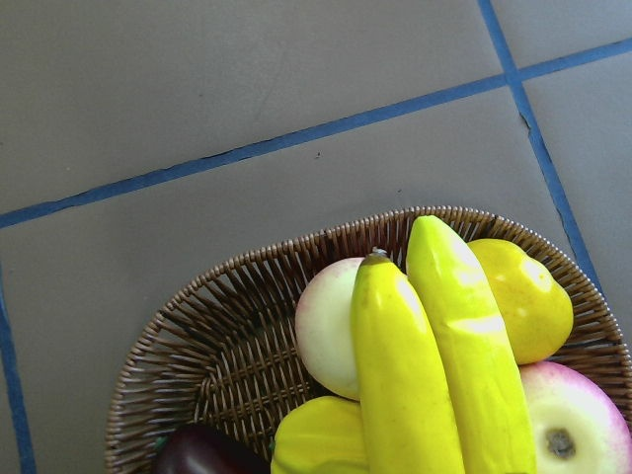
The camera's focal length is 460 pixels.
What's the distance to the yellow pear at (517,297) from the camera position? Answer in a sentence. It's about 238 mm away.
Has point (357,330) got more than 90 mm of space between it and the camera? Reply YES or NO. YES
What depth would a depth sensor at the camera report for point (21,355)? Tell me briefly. 313 mm, roughly.
